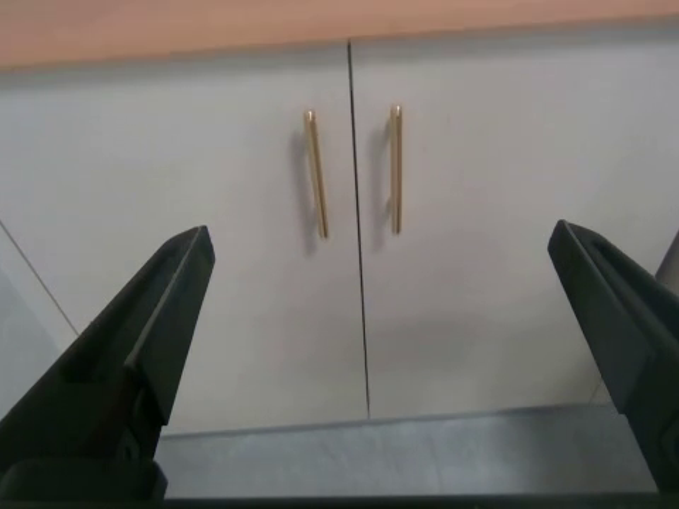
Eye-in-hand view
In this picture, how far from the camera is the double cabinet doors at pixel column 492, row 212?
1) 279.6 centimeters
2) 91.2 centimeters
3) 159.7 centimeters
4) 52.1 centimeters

4

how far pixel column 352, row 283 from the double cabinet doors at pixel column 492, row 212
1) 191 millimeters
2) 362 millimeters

1

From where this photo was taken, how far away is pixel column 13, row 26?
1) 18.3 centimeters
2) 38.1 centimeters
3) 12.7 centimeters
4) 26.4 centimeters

2

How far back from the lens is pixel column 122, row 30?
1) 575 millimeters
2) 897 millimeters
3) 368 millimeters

3

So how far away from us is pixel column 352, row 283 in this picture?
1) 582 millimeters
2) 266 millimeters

1

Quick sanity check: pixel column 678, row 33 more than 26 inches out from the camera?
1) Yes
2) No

2

